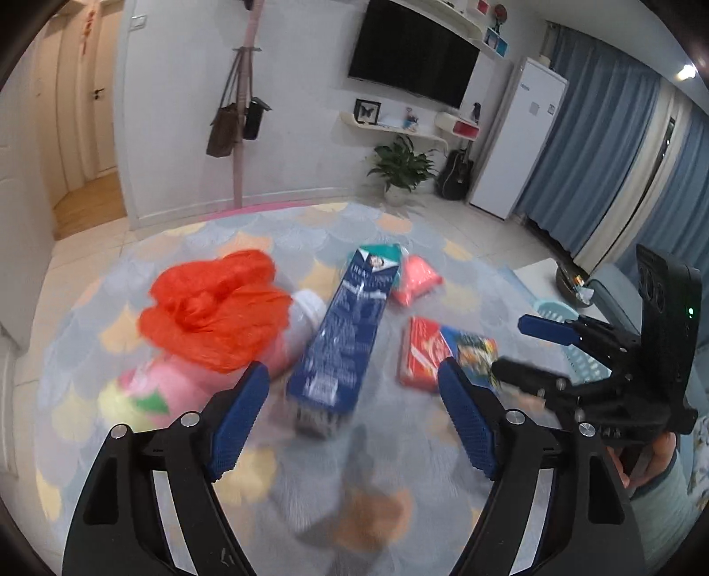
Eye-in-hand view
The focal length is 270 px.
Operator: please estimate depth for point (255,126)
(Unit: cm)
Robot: 106.3
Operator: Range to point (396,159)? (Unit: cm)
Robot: 175.1
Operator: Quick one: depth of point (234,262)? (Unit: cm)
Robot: 16.7
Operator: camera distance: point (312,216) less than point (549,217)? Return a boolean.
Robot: true
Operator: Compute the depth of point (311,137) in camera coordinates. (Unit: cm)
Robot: 149.3
